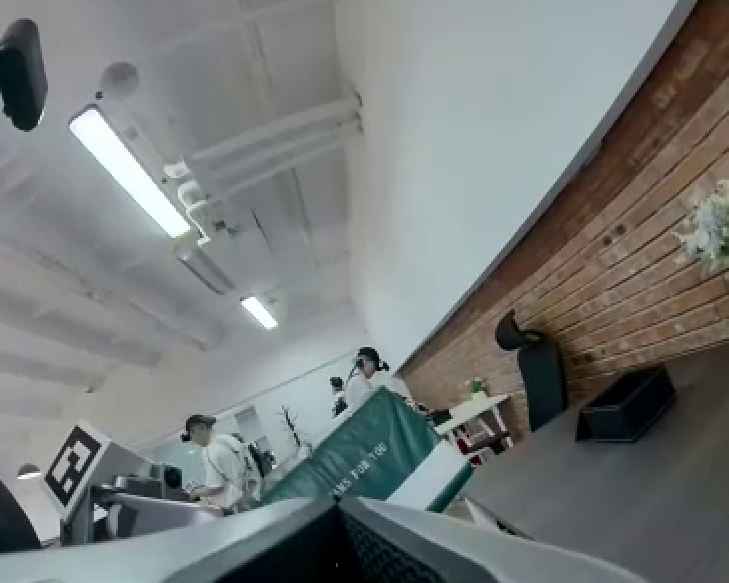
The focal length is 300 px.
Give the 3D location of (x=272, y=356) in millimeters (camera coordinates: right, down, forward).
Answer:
(-1640, 1129, 5140)

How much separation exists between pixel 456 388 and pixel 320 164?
2418 mm

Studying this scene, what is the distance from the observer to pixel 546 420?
3.957 feet

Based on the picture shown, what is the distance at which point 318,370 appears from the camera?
512.4 centimetres

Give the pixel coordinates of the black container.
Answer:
(628, 404)

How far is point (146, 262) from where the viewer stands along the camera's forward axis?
2.876 meters

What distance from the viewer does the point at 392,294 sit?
3.078 meters

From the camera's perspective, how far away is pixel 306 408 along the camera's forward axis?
4.906 metres

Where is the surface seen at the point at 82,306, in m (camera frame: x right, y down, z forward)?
(-3.336, 0.022, 2.786)

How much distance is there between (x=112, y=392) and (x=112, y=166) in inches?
175.10

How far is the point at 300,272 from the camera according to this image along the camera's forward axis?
4.101 metres

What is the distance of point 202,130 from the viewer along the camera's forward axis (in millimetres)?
2001

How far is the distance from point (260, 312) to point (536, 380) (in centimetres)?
352.2

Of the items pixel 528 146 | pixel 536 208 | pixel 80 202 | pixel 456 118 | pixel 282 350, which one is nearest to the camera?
pixel 528 146

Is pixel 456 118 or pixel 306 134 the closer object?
pixel 456 118

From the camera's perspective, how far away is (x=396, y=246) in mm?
2460

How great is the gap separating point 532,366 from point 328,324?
4328 millimetres

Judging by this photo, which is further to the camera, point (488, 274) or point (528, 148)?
point (488, 274)
